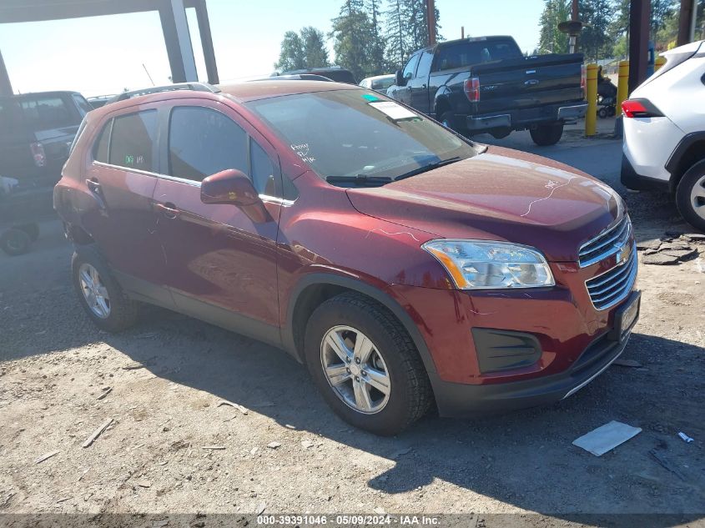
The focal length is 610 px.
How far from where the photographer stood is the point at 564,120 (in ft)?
33.7

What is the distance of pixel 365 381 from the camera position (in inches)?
123

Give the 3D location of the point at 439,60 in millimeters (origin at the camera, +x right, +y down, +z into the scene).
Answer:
(1595, -3743, 11297)

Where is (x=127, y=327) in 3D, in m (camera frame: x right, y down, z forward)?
(-1.86, 0.52, 5.08)

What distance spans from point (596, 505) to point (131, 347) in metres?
3.60

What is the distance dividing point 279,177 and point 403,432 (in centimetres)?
152

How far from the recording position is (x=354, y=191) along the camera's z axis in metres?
3.15

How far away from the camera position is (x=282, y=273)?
3.31 m

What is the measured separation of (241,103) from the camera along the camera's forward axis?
3.71 metres

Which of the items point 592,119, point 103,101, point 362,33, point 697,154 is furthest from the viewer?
point 362,33

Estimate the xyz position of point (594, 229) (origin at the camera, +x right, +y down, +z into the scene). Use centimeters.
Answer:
(115, -16, 293)

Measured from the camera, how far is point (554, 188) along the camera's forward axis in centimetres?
327

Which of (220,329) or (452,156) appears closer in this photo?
(452,156)

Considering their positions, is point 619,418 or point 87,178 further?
point 87,178

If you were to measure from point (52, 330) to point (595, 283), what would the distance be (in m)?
4.51

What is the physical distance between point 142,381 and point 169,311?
137 cm

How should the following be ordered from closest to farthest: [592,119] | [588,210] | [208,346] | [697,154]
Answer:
[588,210] < [208,346] < [697,154] < [592,119]

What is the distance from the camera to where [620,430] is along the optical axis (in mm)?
3014

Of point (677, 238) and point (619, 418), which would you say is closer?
point (619, 418)

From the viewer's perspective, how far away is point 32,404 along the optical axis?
408 centimetres

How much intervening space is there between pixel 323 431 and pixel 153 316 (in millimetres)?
2625

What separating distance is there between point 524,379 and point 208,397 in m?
2.03

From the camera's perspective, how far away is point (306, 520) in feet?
8.79
